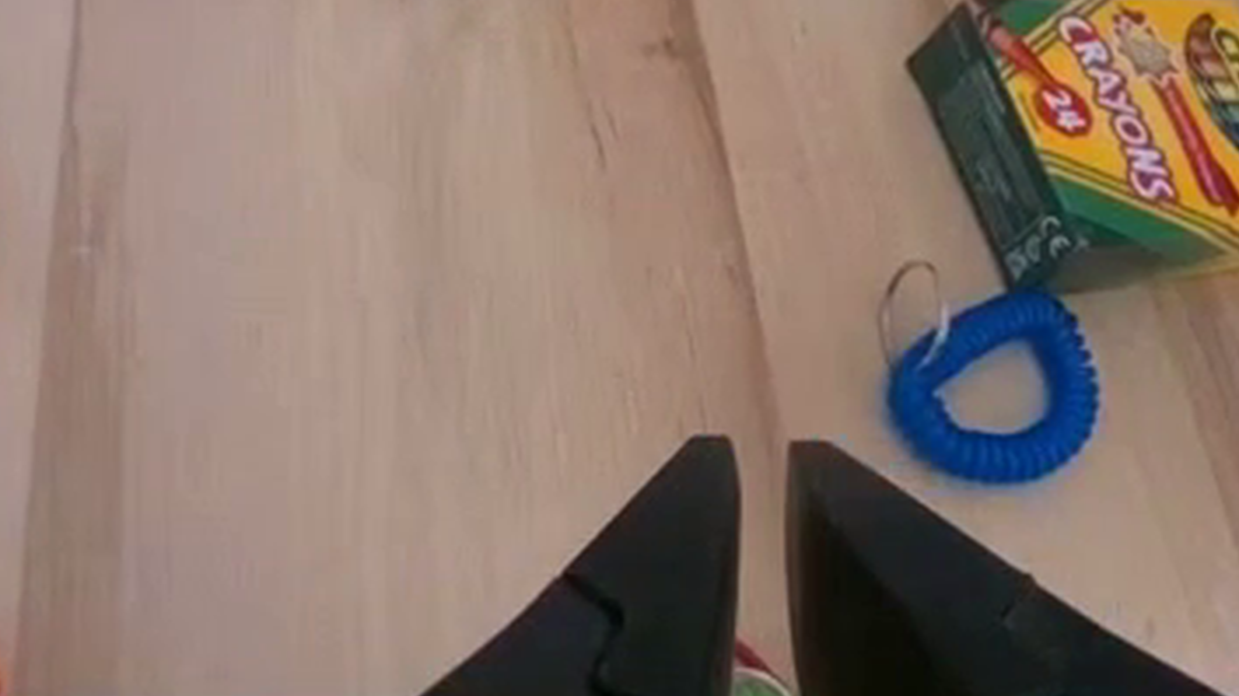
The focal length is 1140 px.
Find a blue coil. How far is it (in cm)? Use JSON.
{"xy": [1016, 320], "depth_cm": 26.2}
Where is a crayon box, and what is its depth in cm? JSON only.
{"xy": [1142, 162], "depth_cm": 27.3}
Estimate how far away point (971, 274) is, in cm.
27.6
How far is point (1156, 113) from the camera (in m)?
0.28
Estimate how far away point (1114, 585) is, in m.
0.25
